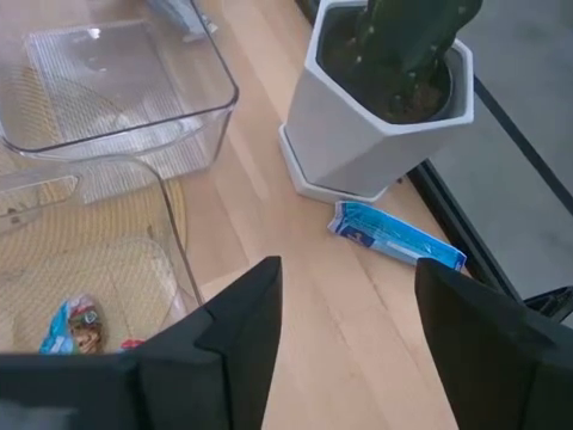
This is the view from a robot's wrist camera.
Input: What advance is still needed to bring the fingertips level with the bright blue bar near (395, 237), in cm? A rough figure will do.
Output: Something like 23 centimeters.
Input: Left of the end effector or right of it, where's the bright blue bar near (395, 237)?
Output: Easy: right.
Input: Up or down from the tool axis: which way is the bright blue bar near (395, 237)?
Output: Shift down.
